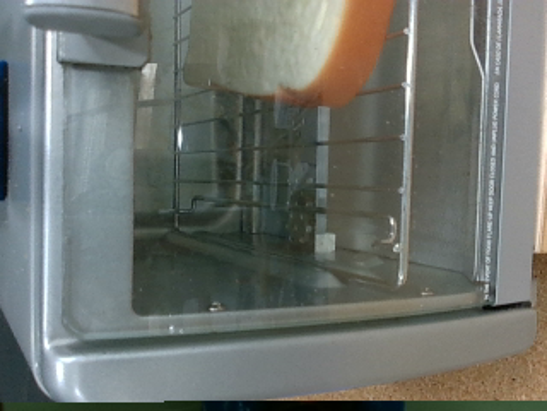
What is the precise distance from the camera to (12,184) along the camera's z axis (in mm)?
179

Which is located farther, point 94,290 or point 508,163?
point 508,163

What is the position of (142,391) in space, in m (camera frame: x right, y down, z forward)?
(-0.039, 0.051, 0.145)

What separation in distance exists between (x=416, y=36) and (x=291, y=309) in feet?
0.349

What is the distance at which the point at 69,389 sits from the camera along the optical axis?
0.142 m

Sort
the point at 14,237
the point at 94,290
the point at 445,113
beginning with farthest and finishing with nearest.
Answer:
the point at 445,113, the point at 14,237, the point at 94,290

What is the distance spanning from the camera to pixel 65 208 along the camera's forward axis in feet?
0.468

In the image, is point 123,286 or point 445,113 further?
point 445,113

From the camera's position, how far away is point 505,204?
20.8cm

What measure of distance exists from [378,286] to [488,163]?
6.6cm

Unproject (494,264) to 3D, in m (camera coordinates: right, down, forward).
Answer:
(0.084, 0.024, 0.208)

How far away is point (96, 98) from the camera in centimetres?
14.3

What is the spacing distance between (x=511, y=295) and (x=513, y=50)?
0.095 metres

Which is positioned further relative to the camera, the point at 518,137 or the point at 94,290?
the point at 518,137

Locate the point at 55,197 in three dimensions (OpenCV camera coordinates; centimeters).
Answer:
(-6.1, -0.2, 14.2)

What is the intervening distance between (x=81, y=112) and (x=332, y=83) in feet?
0.305

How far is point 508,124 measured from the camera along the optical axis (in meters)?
0.207

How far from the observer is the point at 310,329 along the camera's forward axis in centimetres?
16.5

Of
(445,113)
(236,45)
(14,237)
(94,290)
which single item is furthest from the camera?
(236,45)

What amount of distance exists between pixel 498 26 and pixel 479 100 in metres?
0.028

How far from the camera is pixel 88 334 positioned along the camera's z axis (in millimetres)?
145

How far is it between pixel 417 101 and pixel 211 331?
0.111 meters

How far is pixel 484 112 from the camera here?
0.207m
